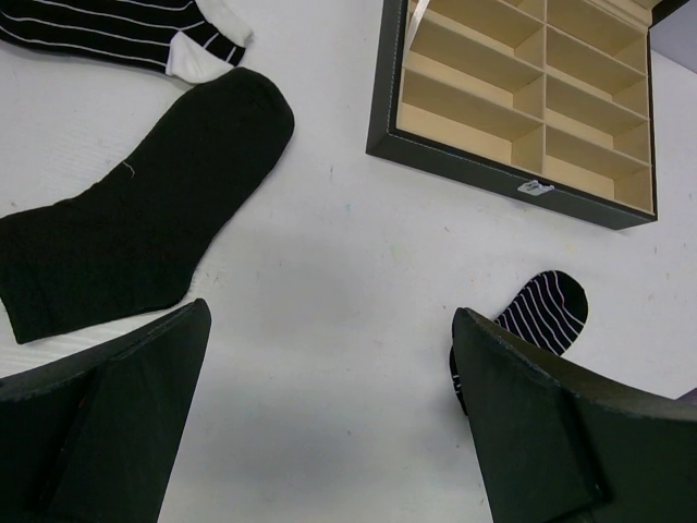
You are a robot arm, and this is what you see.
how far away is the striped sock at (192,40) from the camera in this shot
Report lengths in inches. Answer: Approximately 13.2 in
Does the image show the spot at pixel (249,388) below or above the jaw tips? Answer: Below
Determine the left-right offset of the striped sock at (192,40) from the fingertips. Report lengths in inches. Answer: 4.7 in to the left
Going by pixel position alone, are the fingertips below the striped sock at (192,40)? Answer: Yes
